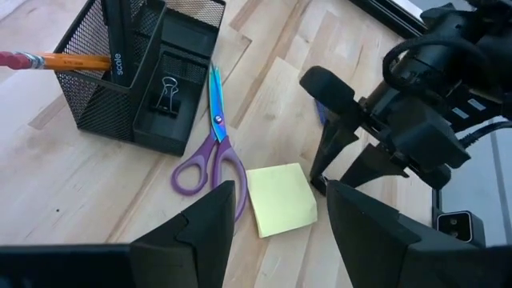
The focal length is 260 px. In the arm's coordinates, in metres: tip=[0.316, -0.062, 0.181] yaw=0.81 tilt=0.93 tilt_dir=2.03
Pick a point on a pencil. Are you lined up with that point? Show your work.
Pencil: at (55, 59)
Spot straight below the gripper: (192, 247)
Offset right in the picture ~ -0.125 m
Offset up in the picture ~ 0.098 m
Picture right, in the arm's axes = (cos(yaw), sin(yaw)) = (cos(0.81), sin(0.81)) = (0.689, 0.724)
Picture up, in the arm's axes = (-sin(yaw), cos(yaw)) = (-0.724, 0.689)
Move = offset right * picture right + offset up * picture up = -0.125 * (0.689, 0.724) + 0.098 * (-0.724, 0.689) = (-0.157, -0.023) m
New position = tip + move = (0.316, -0.062) + (-0.157, -0.023) = (0.159, -0.085) m
Length of the move = sqrt((-0.157)**2 + (-0.023)**2) = 0.159 m
Lined up (within 0.02 m)? 0.159 >= 0.02, so no
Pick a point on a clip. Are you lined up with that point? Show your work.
Clip: at (166, 91)
Spot straight below the gripper: (192, 247)
Offset right in the picture ~ -0.053 m
Offset up in the picture ~ 0.166 m
Picture right, in the arm's axes = (cos(yaw), sin(yaw)) = (cos(0.81), sin(0.81)) = (0.689, 0.724)
Picture up, in the arm's axes = (-sin(yaw), cos(yaw)) = (-0.724, 0.689)
Move = offset right * picture right + offset up * picture up = -0.053 * (0.689, 0.724) + 0.166 * (-0.724, 0.689) = (-0.157, 0.076) m
New position = tip + move = (0.316, -0.062) + (-0.157, 0.076) = (0.159, 0.014) m
Length of the move = sqrt((-0.157)**2 + 0.076**2) = 0.174 m
Lined up (within 0.02 m)? 0.174 >= 0.02, so no
